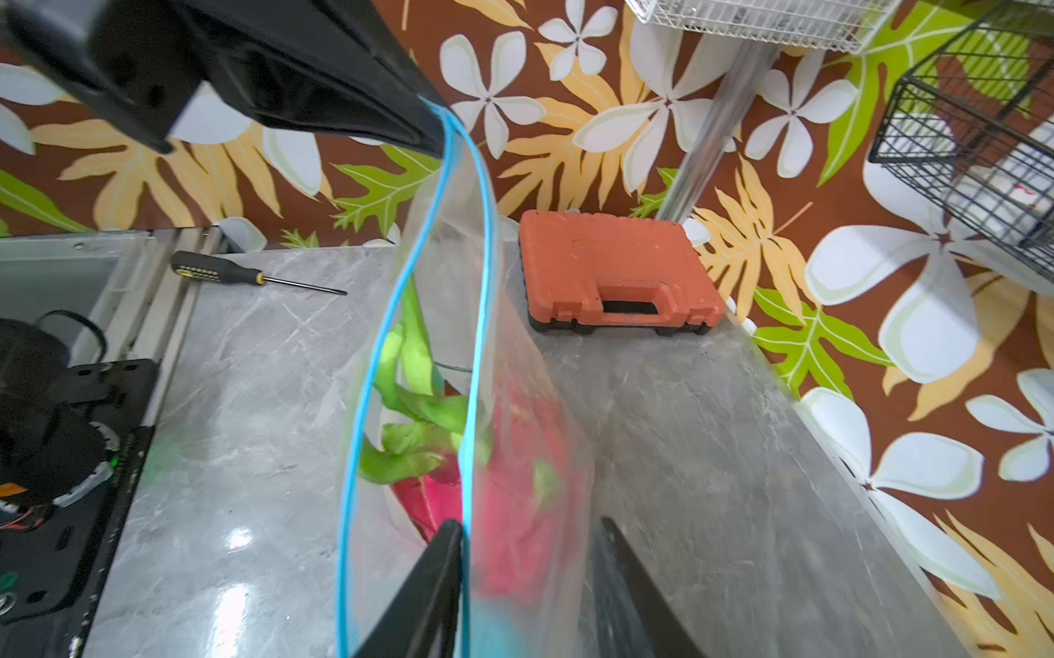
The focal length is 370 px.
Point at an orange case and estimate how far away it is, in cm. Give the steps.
Location: (605, 266)
Edges: (524, 270), (709, 279)
Size in the image = sqrt((709 - 524)^2 + (279 - 270)^2) = 185 px
True size: about 26.6 cm
Distance from the camera = focal length * true size / size in the image = 370 * 26.6 / 185 = 53.2 cm
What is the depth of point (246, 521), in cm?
31.4
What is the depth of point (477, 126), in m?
0.500
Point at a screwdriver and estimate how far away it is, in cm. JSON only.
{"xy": [195, 266], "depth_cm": 43.3}
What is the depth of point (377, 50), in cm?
11.4
